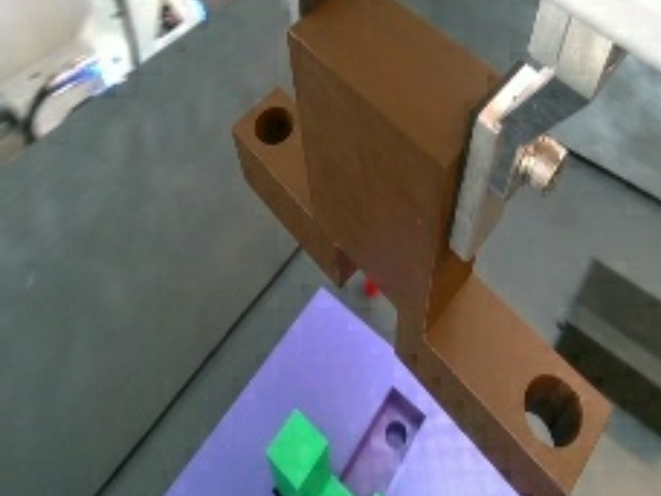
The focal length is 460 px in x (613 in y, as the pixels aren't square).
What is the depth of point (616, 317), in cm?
46.2
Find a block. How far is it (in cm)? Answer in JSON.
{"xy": [297, 456], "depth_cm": 30.0}
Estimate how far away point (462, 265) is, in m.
0.179
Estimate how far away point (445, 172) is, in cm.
12.0
